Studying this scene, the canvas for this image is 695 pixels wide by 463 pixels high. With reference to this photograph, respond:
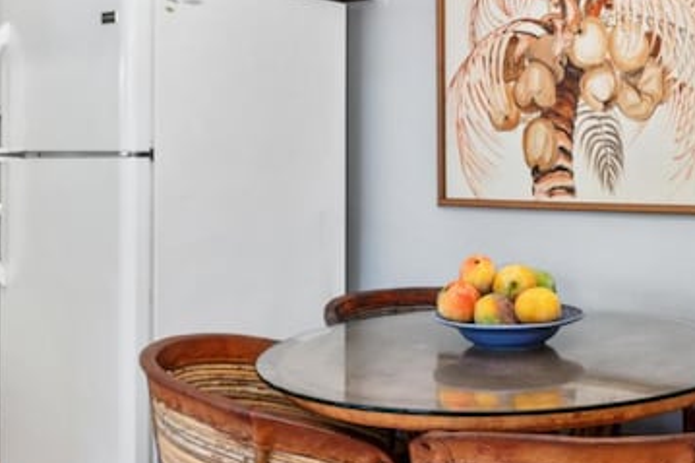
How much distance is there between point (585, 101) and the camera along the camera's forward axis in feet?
9.07

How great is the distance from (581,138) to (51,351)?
179 centimetres

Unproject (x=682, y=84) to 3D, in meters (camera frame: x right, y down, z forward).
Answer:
(0.96, -0.42, 2.59)

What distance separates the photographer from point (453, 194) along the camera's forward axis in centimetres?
310

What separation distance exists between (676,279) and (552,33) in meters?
0.83

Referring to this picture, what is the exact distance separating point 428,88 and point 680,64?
904 millimetres

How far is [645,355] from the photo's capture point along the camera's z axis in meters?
1.95

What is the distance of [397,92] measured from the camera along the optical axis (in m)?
3.30

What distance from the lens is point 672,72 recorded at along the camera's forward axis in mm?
2604

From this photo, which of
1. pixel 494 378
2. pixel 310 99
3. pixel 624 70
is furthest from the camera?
pixel 310 99

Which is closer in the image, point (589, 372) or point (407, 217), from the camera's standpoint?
point (589, 372)

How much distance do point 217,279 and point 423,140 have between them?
0.87 meters

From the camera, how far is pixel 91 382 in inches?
113

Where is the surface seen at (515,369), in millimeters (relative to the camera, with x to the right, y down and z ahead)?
(338, 275, 1850)

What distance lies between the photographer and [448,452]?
134cm

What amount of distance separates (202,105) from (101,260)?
56 cm

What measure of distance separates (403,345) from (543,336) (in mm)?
324

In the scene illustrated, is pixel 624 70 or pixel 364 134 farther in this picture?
pixel 364 134

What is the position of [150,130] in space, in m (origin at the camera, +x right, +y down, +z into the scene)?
(-0.58, -0.30, 2.75)

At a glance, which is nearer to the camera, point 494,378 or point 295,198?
point 494,378

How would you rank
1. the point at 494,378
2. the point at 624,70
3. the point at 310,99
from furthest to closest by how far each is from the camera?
the point at 310,99 > the point at 624,70 > the point at 494,378

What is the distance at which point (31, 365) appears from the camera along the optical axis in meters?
3.09

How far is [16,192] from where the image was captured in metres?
3.09
